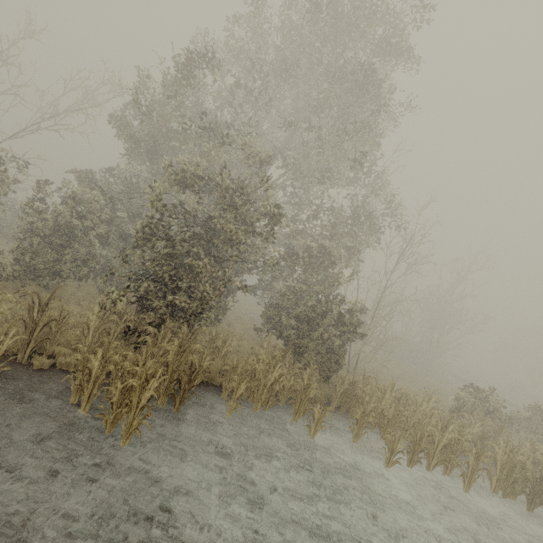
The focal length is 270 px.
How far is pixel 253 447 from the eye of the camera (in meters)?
6.67

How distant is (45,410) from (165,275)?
398 centimetres

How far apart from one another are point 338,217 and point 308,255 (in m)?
2.61

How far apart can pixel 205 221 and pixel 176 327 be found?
150 inches

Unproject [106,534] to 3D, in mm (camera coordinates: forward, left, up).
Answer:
(3688, 2241, -3567)

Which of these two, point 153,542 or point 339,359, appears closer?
point 153,542

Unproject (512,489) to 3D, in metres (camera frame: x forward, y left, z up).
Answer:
(8.45, -7.49, -6.78)

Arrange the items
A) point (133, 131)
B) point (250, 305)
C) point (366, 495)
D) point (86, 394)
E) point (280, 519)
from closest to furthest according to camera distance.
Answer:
point (280, 519), point (86, 394), point (366, 495), point (133, 131), point (250, 305)

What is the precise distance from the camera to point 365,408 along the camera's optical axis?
873 cm

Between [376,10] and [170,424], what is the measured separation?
15079 millimetres

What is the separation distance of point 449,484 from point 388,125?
19.0 m

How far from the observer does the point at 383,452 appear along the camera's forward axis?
8883 mm

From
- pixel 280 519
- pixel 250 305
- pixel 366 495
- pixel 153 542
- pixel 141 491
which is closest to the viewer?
pixel 153 542

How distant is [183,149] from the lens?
1305cm

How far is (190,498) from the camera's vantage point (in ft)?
15.4

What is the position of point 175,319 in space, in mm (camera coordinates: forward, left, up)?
(9008, 3195, -1590)

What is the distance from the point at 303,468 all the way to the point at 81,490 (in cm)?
464

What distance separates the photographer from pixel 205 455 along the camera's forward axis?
19.1 feet

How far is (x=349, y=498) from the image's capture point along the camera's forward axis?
6156 millimetres

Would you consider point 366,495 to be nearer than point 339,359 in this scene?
Yes

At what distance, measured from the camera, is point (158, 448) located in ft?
18.1

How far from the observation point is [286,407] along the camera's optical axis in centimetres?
949
